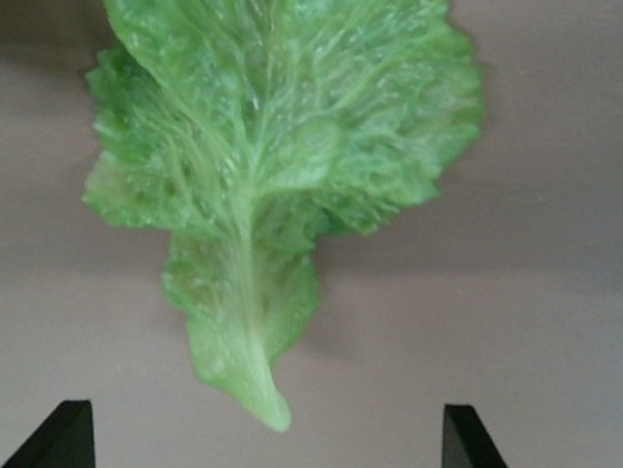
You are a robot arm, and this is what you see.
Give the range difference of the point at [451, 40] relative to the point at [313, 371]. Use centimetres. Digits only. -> -9.7
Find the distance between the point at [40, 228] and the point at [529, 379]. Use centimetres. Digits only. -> 21.1
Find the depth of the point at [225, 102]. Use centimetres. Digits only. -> 16.8
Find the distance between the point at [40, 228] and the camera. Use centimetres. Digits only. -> 22.6
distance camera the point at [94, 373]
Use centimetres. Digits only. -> 27.5
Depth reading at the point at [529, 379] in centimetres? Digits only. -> 26.0
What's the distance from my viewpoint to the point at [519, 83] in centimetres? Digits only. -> 18.0
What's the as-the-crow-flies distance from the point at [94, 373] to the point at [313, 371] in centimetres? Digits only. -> 10.0
